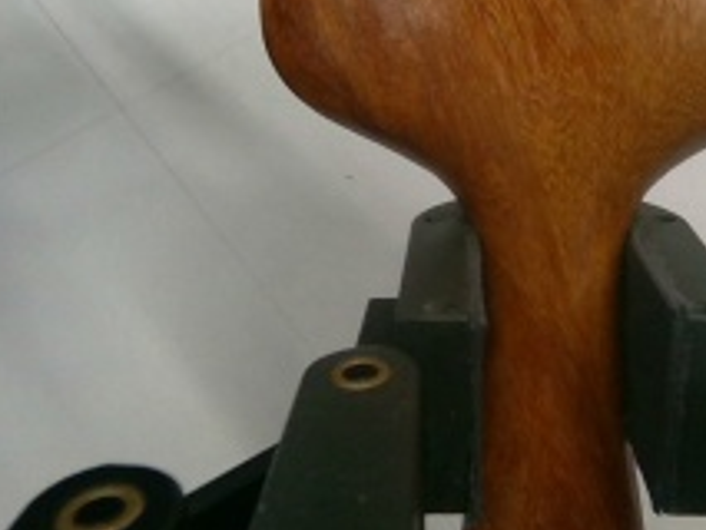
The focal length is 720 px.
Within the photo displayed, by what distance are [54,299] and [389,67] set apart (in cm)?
22.3

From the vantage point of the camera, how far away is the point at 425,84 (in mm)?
82

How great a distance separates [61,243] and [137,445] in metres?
0.090

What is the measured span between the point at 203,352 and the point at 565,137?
7.48 inches

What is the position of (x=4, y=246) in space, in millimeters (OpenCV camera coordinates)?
(-127, -7, 291)

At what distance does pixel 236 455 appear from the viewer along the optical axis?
22.9cm

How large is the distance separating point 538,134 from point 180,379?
0.190m

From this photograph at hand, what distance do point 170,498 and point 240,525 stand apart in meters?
0.010

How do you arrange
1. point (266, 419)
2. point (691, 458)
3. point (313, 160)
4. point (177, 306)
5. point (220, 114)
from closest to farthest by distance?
point (691, 458)
point (266, 419)
point (177, 306)
point (313, 160)
point (220, 114)

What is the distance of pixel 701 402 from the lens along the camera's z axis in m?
0.070

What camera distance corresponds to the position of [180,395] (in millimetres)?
244

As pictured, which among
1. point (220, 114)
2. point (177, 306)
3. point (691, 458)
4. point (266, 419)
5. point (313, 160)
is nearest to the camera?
point (691, 458)

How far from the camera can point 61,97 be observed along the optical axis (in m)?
0.331

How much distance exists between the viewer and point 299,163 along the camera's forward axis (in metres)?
0.286

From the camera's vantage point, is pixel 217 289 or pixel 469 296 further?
pixel 217 289

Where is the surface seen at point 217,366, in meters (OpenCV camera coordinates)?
(-0.043, 0.032, 0.246)

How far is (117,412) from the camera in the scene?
9.67 inches

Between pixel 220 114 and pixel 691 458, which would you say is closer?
pixel 691 458

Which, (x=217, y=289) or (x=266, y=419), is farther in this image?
(x=217, y=289)

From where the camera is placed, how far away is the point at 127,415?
0.244m

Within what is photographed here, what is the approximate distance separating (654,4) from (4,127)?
30.9 cm

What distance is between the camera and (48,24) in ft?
1.181

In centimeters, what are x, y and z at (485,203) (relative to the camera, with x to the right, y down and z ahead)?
(1.6, -0.7, 8.5)
